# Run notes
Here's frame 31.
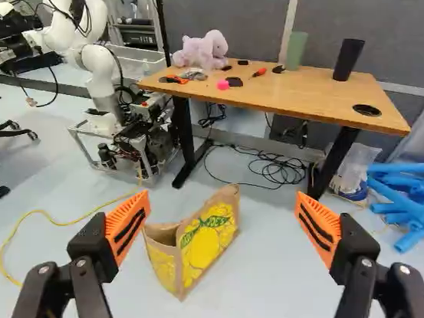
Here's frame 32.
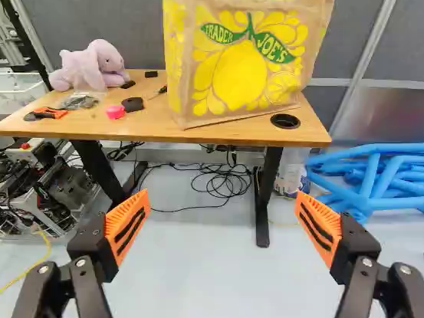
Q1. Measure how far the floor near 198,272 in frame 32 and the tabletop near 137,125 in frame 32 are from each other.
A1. 0.75 meters.

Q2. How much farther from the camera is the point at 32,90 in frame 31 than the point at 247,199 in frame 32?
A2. 1.52 meters.

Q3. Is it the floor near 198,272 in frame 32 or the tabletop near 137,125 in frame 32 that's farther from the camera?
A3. The floor.

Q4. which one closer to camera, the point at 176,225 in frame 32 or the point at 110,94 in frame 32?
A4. The point at 110,94 in frame 32.

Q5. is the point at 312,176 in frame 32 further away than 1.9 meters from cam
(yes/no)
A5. No.

